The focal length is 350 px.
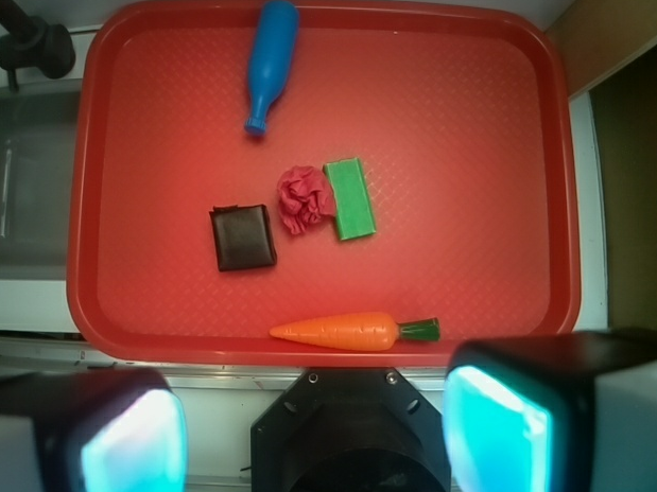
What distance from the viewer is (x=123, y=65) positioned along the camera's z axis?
0.933 feet

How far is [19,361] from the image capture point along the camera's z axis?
0.257 metres

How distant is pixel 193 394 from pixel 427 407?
0.179 meters

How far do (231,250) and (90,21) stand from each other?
0.837 feet

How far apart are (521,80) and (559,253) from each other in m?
0.157

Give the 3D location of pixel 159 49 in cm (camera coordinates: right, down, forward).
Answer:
(-14.5, -17.0, 28.8)

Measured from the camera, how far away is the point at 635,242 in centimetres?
28.7

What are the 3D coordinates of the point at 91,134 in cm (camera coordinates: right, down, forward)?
(-19.0, -9.1, 26.7)

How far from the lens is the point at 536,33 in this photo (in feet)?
0.982

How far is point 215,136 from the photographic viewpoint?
282mm

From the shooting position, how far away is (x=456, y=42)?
30.5 cm

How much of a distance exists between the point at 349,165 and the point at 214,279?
13.7 cm

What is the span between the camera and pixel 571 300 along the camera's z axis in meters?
0.281

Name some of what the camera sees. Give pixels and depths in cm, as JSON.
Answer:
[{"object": "red paper", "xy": [303, 199], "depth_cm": 24.7}, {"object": "orange carrot", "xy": [349, 330], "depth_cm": 25.7}, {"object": "blue bottle-shaped toy", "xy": [271, 62], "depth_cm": 26.6}, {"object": "black block", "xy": [243, 236], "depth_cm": 25.6}, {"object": "flat green block", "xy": [349, 199], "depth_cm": 27.0}, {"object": "red tray", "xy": [482, 120], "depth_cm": 29.9}]

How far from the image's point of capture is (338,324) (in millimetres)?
259
